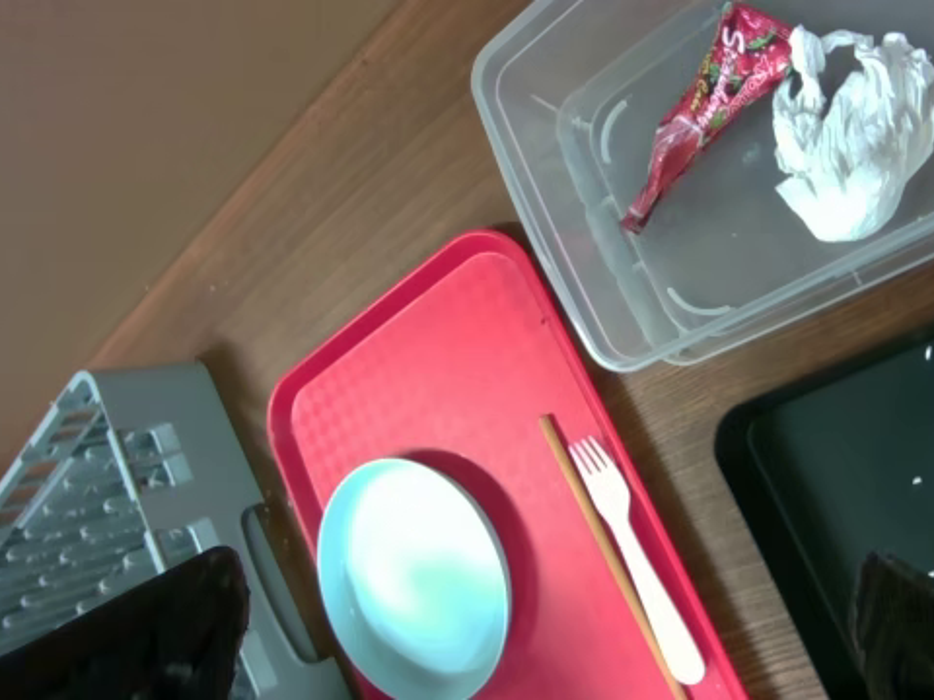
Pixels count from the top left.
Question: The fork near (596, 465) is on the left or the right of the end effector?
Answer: right

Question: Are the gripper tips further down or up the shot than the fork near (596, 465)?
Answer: Down

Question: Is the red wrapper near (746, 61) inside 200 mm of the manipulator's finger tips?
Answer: Nope

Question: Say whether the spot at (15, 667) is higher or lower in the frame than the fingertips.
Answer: Lower

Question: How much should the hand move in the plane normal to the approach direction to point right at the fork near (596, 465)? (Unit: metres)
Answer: right 0.029; down 0.166

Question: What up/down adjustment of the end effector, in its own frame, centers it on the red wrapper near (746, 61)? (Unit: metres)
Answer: up 0.072

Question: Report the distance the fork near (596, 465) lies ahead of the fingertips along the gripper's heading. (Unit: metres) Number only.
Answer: 0.267

